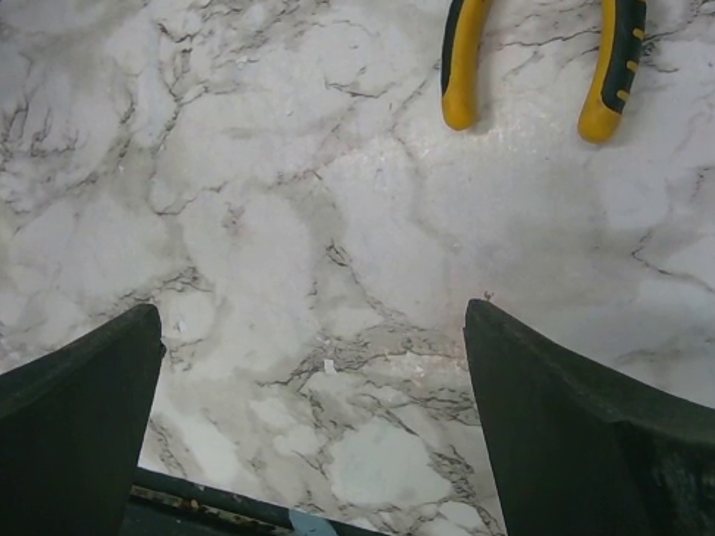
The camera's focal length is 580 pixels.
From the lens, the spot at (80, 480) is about 10.2 cm away.
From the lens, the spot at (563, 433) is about 8.9 cm away.
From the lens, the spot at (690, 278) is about 18.6 cm away.
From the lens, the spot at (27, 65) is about 35.1 cm away.
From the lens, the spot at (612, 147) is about 19.3 cm away.
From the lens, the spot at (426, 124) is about 22.4 cm away.
